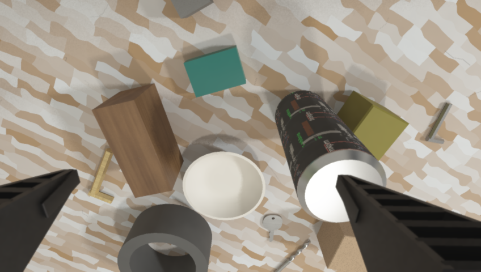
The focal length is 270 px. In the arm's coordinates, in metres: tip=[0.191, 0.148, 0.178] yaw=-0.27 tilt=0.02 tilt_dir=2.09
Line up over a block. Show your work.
Block: at (215, 71)
Where the gripper would land: (229, 76)
Error right in the image ≈ -0.013 m
Error up in the image ≈ 0.005 m
Image right, in the arm's axes = (cos(yaw), sin(yaw)) = (cos(-0.27), sin(-0.27)) = (0.964, -0.267)
Image up, in the arm's axes = (-sin(yaw), cos(yaw)) = (0.267, 0.964)
Move = error right · image right + error up · image up = -0.013 · (0.964, -0.267) + 0.005 · (0.267, 0.964) = (-0.011, 0.008) m
Target = tip + move = (0.191, 0.148) + (-0.011, 0.008) = (0.180, 0.156) m
Distance to move = √((-0.011)² + 0.008²) = 0.014 m
Lined up already (within 0.02 m)? 0.014 < 0.02, so yes
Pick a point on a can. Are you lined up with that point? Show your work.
Can: at (321, 154)
Where the gripper would land: (229, 76)
Error right in the image ≈ 0.058 m
Error up in the image ≈ -0.019 m
Image right, in the arm's axes = (cos(yaw), sin(yaw)) = (cos(-0.27), sin(-0.27)) = (0.964, -0.267)
Image up, in the arm's axes = (-sin(yaw), cos(yaw)) = (0.267, 0.964)
Move = error right · image right + error up · image up = 0.058 · (0.964, -0.267) + (-0.019) · (0.267, 0.964) = (0.051, -0.034) m
Target = tip + move = (0.191, 0.148) + (0.051, -0.034) = (0.242, 0.114) m
Distance to move = √(0.051² + (-0.034)²) = 0.061 m
Lined up (within 0.02 m)? 0.061 ≥ 0.02, so no
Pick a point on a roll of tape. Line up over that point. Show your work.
Roll of tape: at (168, 230)
Where the gripper would land: (229, 76)
Error right in the image ≈ -0.064 m
Error up in the image ≈ -0.163 m
Image right, in the arm's axes = (cos(yaw), sin(yaw)) = (cos(-0.27), sin(-0.27)) = (0.964, -0.267)
Image up, in the arm's axes = (-sin(yaw), cos(yaw)) = (0.267, 0.964)
Move = error right · image right + error up · image up = -0.064 · (0.964, -0.267) + (-0.163) · (0.267, 0.964) = (-0.105, -0.140) m
Target = tip + move = (0.191, 0.148) + (-0.105, -0.140) = (0.086, 0.008) m
Distance to move = √((-0.105)² + (-0.140)²) = 0.175 m
Lined up already (within 0.02 m)? 0.175 ≥ 0.02, so no
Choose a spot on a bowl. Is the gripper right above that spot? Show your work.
Bowl: at (223, 186)
Where the gripper would land: (229, 76)
Error right in the image ≈ -0.006 m
Error up in the image ≈ -0.130 m
Image right, in the arm's axes = (cos(yaw), sin(yaw)) = (cos(-0.27), sin(-0.27)) = (0.964, -0.267)
Image up, in the arm's axes = (-sin(yaw), cos(yaw)) = (0.267, 0.964)
Move = error right · image right + error up · image up = -0.006 · (0.964, -0.267) + (-0.130) · (0.267, 0.964) = (-0.040, -0.124) m
Target = tip + move = (0.191, 0.148) + (-0.040, -0.124) = (0.151, 0.024) m
Distance to move = √((-0.040)² + (-0.124)²) = 0.130 m
Lined up (within 0.02 m)? 0.130 ≥ 0.02, so no
